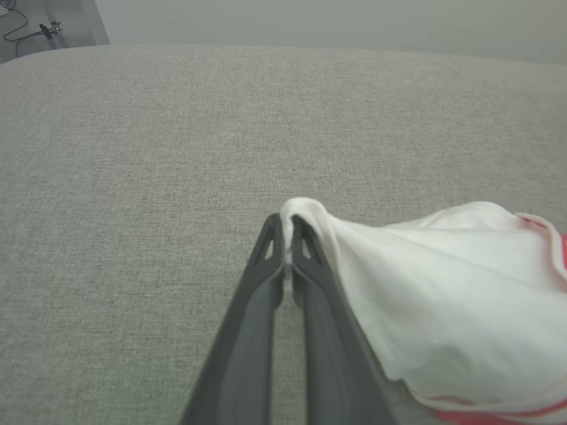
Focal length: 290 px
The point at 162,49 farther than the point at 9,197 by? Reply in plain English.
The difference in camera distance, the point at 162,49 minus the point at 9,197, is 13.6 cm.

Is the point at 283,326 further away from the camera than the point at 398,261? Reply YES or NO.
YES

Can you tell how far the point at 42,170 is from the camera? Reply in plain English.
The point at 42,170 has a depth from the camera of 18.2 cm.

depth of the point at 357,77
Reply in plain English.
Seen from the camera, the point at 357,77 lies at a depth of 27.1 cm.

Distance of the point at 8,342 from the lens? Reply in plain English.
The distance between the lens and the point at 8,342 is 12.4 cm.

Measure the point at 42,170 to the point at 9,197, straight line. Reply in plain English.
distance from the point at 42,170 to the point at 9,197 is roughly 2.6 cm

